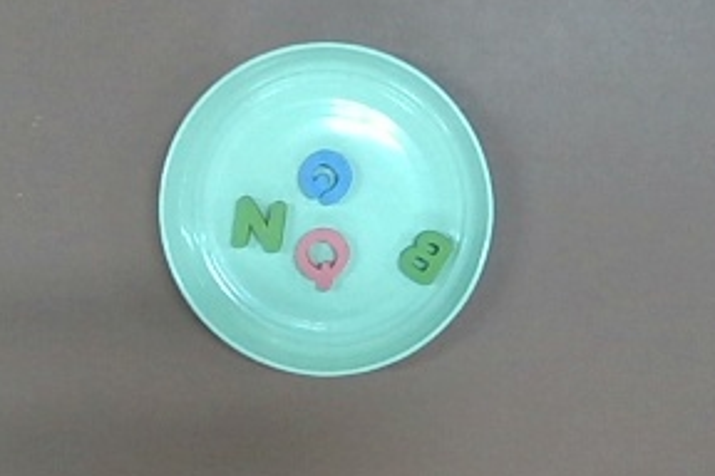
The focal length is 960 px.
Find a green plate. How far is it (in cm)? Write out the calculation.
Location: (321, 335)
Edges: (160, 209), (495, 209)
Size in pixels = 495 - 160 = 335 px
Physical size ≈ 19.9 cm
Distance from the camera = focal length · physical size / size in pixels = 960 · 19.9 / 335 = 57.0 cm
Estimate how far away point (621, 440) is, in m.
0.617
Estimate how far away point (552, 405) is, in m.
0.614
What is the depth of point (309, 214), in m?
0.592
